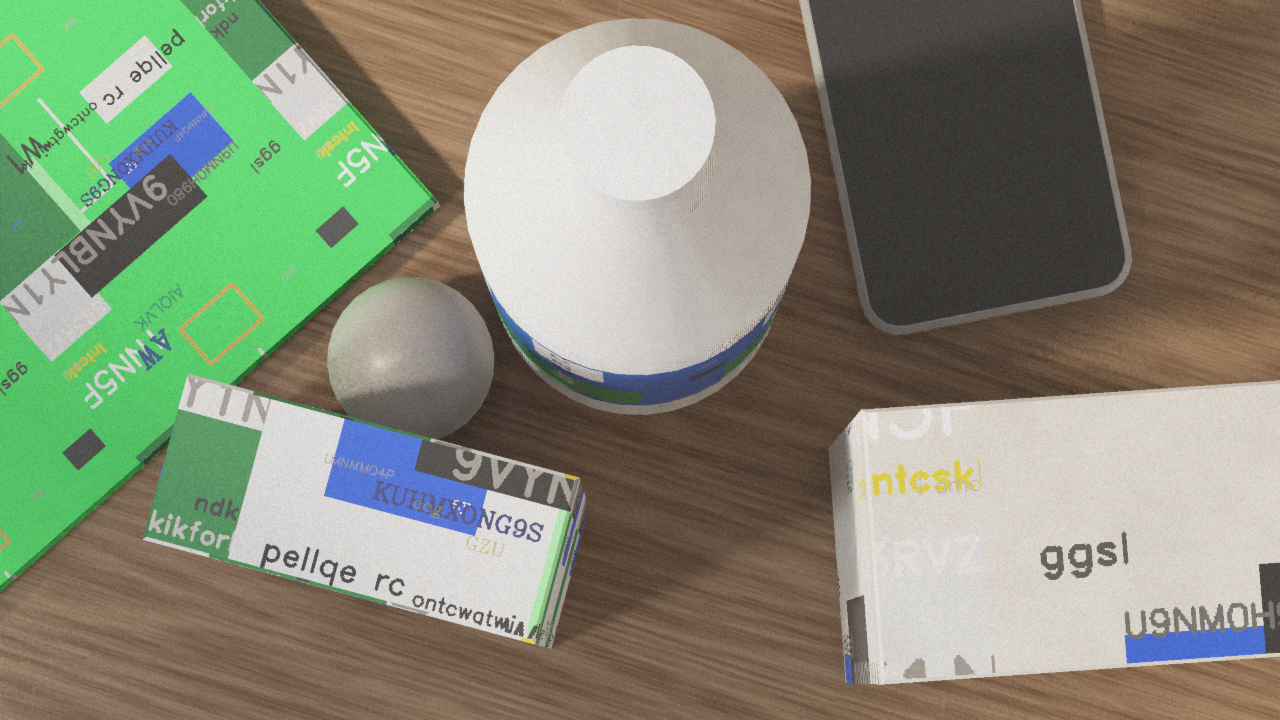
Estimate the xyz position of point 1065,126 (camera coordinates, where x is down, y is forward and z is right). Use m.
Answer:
(-0.061, 1.118, 0.111)

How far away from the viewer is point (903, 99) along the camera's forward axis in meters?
1.12

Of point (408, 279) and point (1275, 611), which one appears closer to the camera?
point (1275, 611)

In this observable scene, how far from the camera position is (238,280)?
1111mm

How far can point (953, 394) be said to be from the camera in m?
1.12

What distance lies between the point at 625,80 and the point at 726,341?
0.13m

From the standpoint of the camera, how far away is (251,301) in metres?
1.11

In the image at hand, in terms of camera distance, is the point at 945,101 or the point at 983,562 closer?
the point at 983,562

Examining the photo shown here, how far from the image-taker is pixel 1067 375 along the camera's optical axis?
3.680 ft

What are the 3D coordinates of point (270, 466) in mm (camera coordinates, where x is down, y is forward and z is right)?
(23, 943, -81)

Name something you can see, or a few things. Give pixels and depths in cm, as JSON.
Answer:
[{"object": "box", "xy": [368, 511], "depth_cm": 94.2}]

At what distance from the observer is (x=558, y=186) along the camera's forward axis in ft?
2.92

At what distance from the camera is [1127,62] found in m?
1.13

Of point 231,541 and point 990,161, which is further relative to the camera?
point 990,161

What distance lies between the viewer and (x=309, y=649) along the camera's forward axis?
3.662ft

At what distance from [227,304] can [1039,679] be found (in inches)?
9.14

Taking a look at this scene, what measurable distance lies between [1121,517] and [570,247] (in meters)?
0.14

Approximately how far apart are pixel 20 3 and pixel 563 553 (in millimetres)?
241
